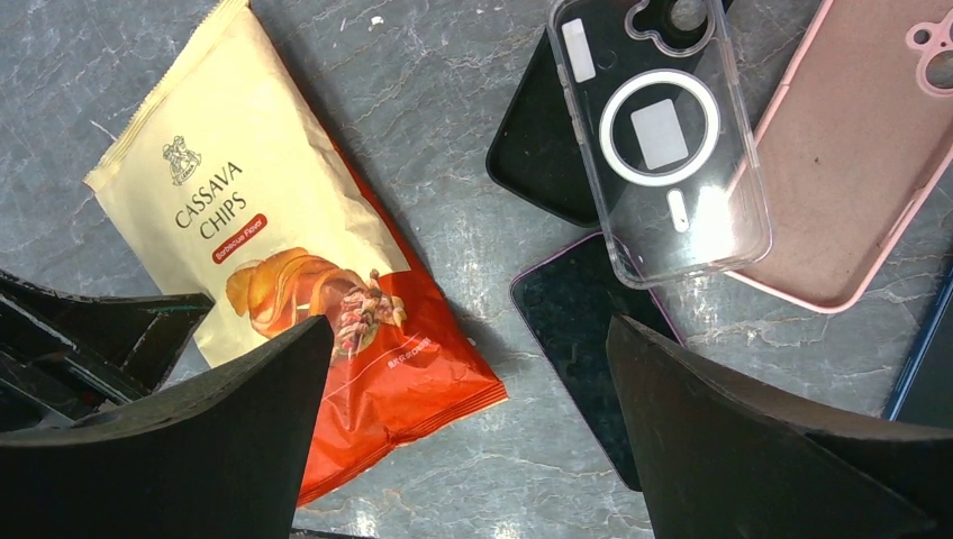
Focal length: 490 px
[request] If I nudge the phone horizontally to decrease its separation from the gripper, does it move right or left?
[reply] left
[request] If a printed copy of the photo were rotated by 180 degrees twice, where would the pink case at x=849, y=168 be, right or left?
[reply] right
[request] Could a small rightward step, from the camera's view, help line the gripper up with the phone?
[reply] yes
